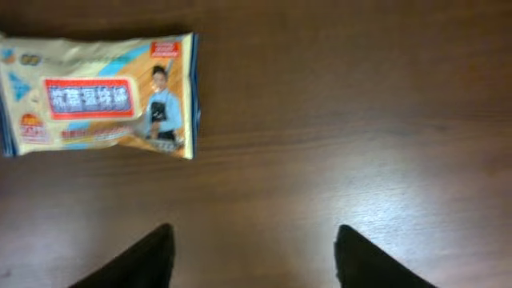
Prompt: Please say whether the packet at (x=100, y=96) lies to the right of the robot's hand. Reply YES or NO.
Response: NO

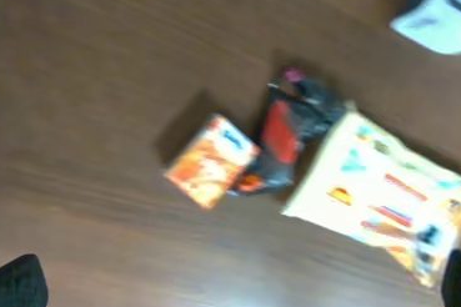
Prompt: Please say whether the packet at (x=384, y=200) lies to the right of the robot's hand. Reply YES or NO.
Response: YES

